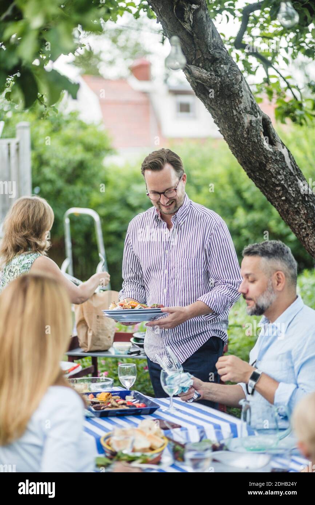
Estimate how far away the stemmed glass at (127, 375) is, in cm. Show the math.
Opposite edges: (127, 363), (127, 389)
Real size ≈ 14.3 cm
Size in the image = 389 - 363 = 26 px
Focal length ≈ 550 px
Depth = focal length × real size / size in the image = 550 × 14.3 / 26 = 302.5 cm
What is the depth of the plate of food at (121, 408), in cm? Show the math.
Opposite edges: (86, 408), (157, 403)
Real size ≈ 34.9 cm
Size in the image = √((157 - 86)² + (408 - 403)²) = 71 px
Depth = focal length × real size / size in the image = 550 × 34.9 / 71 = 270.4 cm
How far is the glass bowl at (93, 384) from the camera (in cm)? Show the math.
Opposite edges: (70, 383), (113, 381)
Real size ≈ 23.7 cm
Size in the image = √((113 - 70)² + (383 - 381)²) = 43 px
Depth = focal length × real size / size in the image = 550 × 23.7 / 43 = 303.1 cm
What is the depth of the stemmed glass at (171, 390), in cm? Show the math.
Opposite edges: (175, 371), (171, 410)
Real size ≈ 19.1 cm
Size in the image = √((175 - 171)² + (410 - 371)²) = 39 px
Depth = focal length × real size / size in the image = 550 × 19.1 / 39 = 269.4 cm
